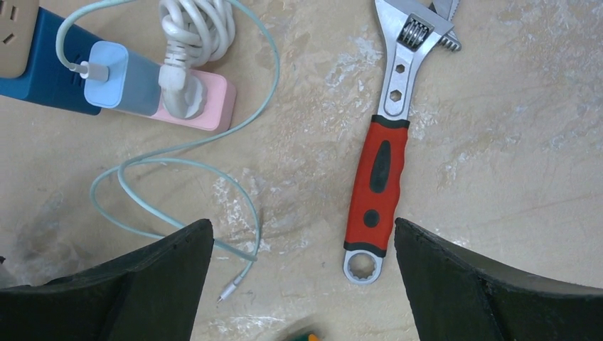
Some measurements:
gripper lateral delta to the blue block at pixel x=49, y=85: 16.6 cm left.
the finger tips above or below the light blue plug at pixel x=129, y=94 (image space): Below.
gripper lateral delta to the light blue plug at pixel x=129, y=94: 11.8 cm left.
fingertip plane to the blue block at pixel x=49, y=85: 9.6 cm.
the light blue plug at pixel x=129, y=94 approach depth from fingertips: 9.9 cm.
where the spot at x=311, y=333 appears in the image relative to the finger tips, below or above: Below.
